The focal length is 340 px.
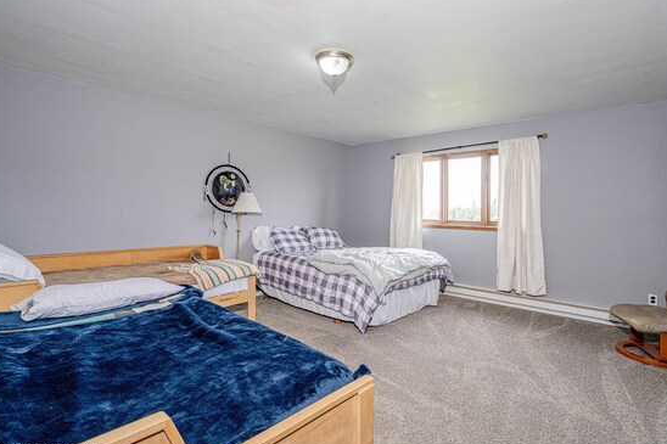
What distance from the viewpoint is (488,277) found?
448 centimetres

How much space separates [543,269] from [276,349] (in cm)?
371

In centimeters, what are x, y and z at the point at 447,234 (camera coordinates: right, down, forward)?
(170, 18, 491)

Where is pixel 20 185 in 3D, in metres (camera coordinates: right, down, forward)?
(-2.74, -0.33, 3.15)

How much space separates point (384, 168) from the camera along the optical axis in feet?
18.6

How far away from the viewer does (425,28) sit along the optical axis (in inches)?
82.9

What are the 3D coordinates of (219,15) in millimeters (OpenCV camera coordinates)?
(-689, -1268, 2083)

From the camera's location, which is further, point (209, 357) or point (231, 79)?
point (231, 79)

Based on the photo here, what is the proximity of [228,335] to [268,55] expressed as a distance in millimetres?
2034

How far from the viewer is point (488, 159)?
14.9ft

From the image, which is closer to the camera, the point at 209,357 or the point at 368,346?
the point at 209,357

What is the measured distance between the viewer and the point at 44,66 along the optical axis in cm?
302

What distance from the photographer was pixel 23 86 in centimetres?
312

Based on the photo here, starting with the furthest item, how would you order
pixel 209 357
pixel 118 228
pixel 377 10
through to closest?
pixel 118 228, pixel 377 10, pixel 209 357

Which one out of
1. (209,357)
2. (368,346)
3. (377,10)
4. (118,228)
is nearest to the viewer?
(209,357)

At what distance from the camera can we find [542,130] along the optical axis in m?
4.00

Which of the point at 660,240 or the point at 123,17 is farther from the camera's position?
the point at 660,240

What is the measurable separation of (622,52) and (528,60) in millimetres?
642

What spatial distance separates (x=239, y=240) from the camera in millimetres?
4625

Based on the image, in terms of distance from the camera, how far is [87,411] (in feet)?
3.69

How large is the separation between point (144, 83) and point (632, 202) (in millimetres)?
5168

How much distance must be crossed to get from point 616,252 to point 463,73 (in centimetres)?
270

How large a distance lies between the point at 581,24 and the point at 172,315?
3.10 metres
